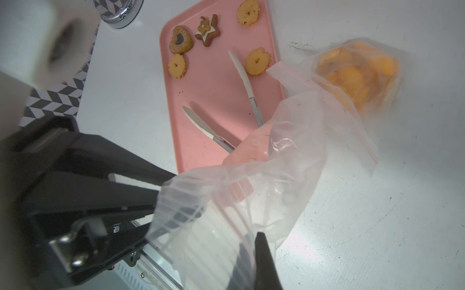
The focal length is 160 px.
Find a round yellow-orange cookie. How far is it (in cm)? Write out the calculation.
Position in the image: (257, 61)
Edges: (248, 55), (266, 68)
Size in pixels = √((266 - 248)² + (68 - 55)²) = 22 px
Real size ≈ 3.8 cm
Depth = focal length · real size / size in pixels = 160 · 3.8 / 22 = 27.6 cm
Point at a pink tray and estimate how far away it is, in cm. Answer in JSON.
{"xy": [210, 90], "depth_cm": 29.7}
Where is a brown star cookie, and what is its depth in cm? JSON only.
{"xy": [207, 32], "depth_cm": 29.5}
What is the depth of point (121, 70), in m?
0.383
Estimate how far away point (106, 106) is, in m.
0.394
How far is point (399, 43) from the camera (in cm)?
21.3
